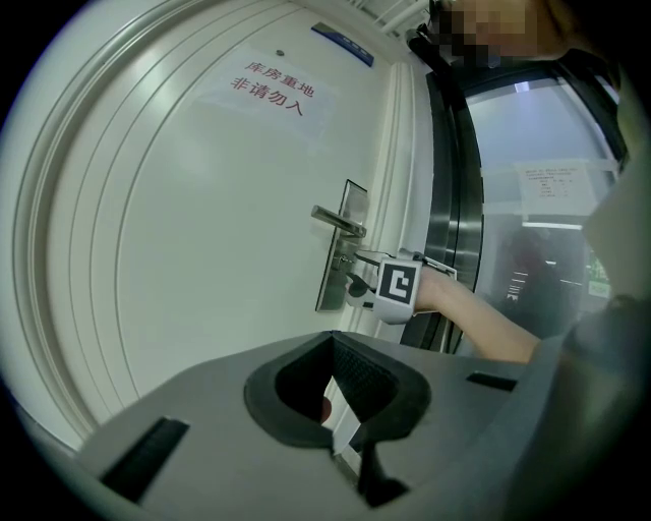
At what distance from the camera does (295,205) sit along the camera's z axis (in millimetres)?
310

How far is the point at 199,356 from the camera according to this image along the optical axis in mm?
233

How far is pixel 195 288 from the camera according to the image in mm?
230

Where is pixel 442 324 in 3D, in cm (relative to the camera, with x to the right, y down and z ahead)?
(46.6, 26.3, 50.8)

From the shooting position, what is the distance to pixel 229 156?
232 millimetres

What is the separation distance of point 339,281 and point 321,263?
67 millimetres

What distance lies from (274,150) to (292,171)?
61 mm

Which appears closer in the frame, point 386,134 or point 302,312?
point 302,312

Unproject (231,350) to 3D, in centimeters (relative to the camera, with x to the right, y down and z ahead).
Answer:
(-20.5, 19.5, 26.7)

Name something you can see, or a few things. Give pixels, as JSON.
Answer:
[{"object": "printed notice", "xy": [271, 87]}]

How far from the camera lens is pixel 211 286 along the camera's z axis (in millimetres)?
244

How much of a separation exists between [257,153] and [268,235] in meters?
0.172

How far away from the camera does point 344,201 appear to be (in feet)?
1.196

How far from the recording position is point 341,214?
363 millimetres

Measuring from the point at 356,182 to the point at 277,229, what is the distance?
0.245 meters

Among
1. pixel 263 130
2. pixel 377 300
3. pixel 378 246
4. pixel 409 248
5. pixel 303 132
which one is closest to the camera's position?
pixel 377 300

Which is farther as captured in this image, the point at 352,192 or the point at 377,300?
the point at 352,192

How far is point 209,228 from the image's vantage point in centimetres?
23.4
